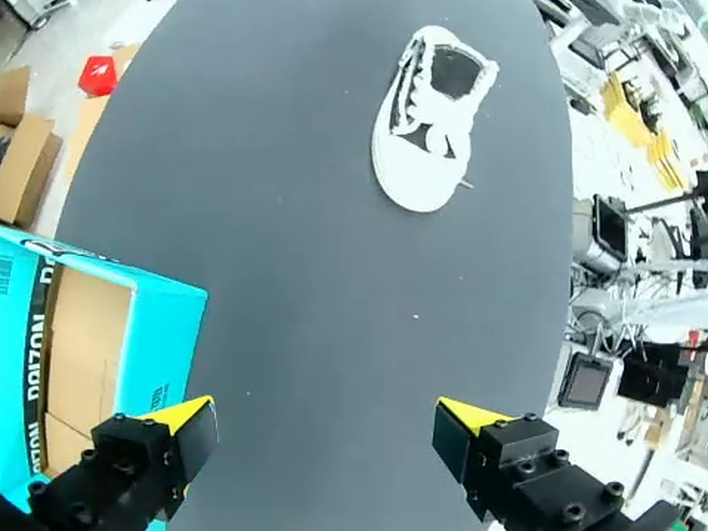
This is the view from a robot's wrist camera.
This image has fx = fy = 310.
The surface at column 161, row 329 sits 197 millimeters from the camera.
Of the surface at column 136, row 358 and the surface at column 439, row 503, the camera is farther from the surface at column 439, row 503.
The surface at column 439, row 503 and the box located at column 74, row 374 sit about 493 millimeters from each other.
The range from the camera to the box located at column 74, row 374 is 247 millimeters.
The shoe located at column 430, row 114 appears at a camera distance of 272 millimeters.
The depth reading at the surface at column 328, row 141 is 330 millimeters.
